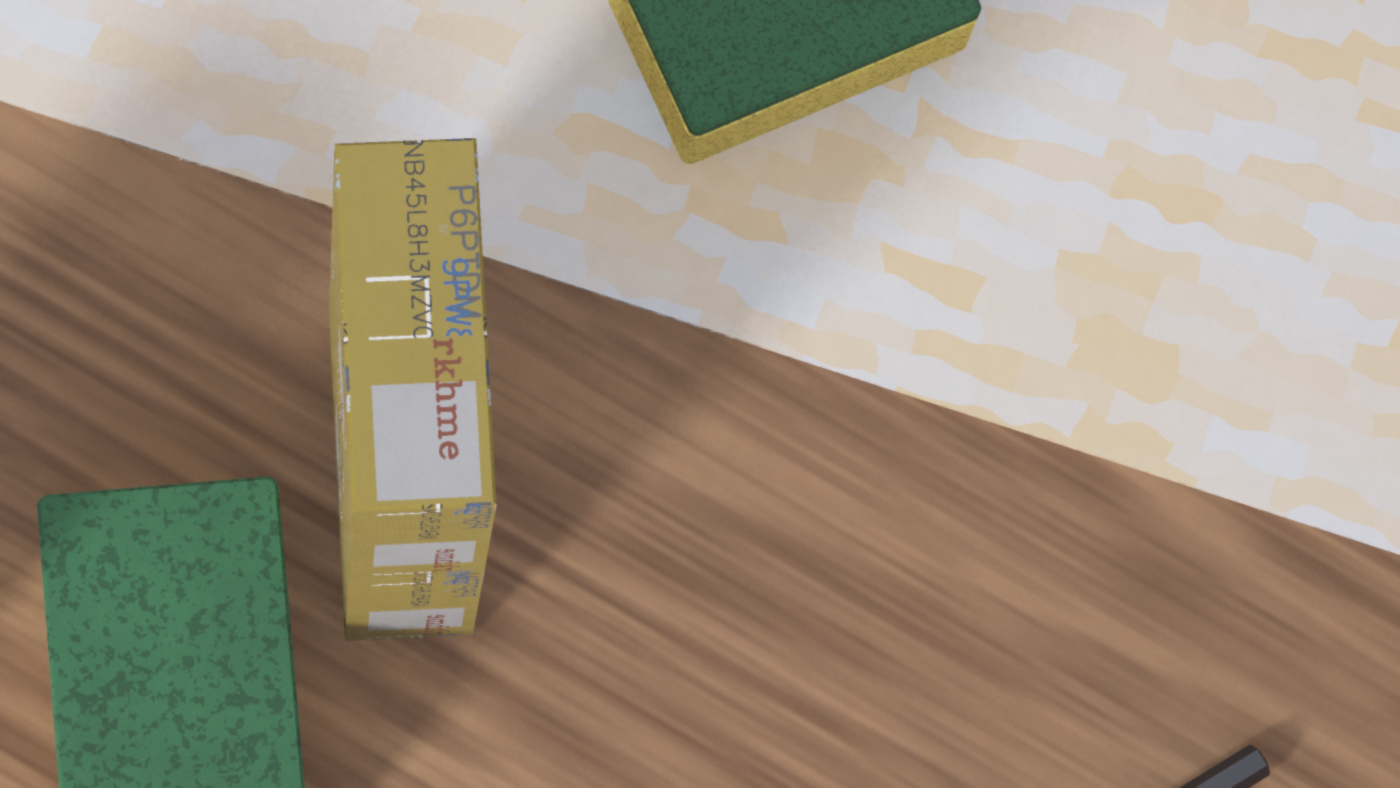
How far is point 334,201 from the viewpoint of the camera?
4.676ft

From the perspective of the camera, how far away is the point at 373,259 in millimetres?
1387

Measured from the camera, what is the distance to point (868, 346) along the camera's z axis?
1.575 m

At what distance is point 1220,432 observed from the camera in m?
1.577

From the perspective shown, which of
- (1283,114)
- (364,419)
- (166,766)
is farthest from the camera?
(1283,114)

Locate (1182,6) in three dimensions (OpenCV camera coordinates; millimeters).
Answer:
(133, -107, 1602)

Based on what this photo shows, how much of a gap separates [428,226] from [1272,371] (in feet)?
0.967

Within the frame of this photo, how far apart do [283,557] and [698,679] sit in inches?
4.74

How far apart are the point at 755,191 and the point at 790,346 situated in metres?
0.044

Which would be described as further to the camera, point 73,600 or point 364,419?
point 73,600

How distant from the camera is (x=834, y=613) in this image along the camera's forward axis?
1.561 m

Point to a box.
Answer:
[410,387]

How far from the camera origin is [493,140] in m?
1.580

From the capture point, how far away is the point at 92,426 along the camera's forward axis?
5.110ft

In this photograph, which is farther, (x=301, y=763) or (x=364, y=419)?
(x=301, y=763)

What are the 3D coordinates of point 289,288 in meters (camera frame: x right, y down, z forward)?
(-0.111, -0.029, 1.569)

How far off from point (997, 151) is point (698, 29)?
0.313 feet

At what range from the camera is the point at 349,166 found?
1392 millimetres
